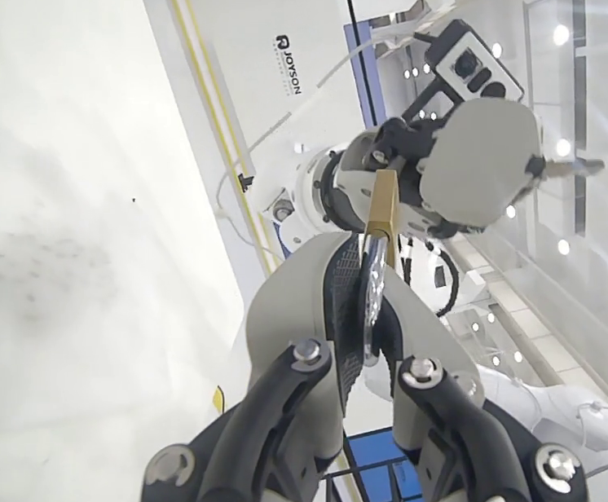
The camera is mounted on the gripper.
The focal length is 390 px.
I'd like to know which is nearer the camera: the spot at pixel (x=103, y=413) or the spot at pixel (x=521, y=363). Answer in a sentence.
Looking at the spot at pixel (x=103, y=413) and the spot at pixel (x=521, y=363), what sits nearer the lens is the spot at pixel (x=103, y=413).
Estimate depth: the spot at pixel (x=213, y=16). (in m) Answer in a sentence.
In camera coordinates, the spot at pixel (x=213, y=16) has a depth of 2.82 meters.
Looking at this photo, what's the depth of the spot at pixel (x=571, y=2), in m? Answer in a sentence.
In camera coordinates, the spot at pixel (x=571, y=2) has a depth of 4.67 meters.
I'd like to know which is nearer the camera: the spot at pixel (x=63, y=91) or the spot at pixel (x=211, y=307). Answer in a sentence.
Of the two, the spot at pixel (x=63, y=91) and the spot at pixel (x=211, y=307), the one nearest the camera is the spot at pixel (x=63, y=91).
How far off is the spot at pixel (x=211, y=307) from the spot at pixel (x=213, y=16), in m? Answer in a sentence.
Going straight from the spot at pixel (x=213, y=16) to the spot at pixel (x=211, y=307) covers 2.83 meters.
distance camera the spot at pixel (x=499, y=20)
(in m) Answer in a sentence.
The estimated depth of the spot at pixel (x=499, y=20) from the camera is 6.25 meters.
How much distance lies between the spot at pixel (x=103, y=413) and the spot at pixel (x=571, y=2), point to point, in m? Answer in a sentence.
A straight line from the spot at pixel (x=103, y=413) to the spot at pixel (x=571, y=2) would be 6.66 meters long.
How far off is the spot at pixel (x=521, y=363) from the spot at pixel (x=499, y=20), in m? Reply in plain English.
Straight-line distance, the spot at pixel (x=499, y=20) to the spot at pixel (x=521, y=363): 5.91 meters.
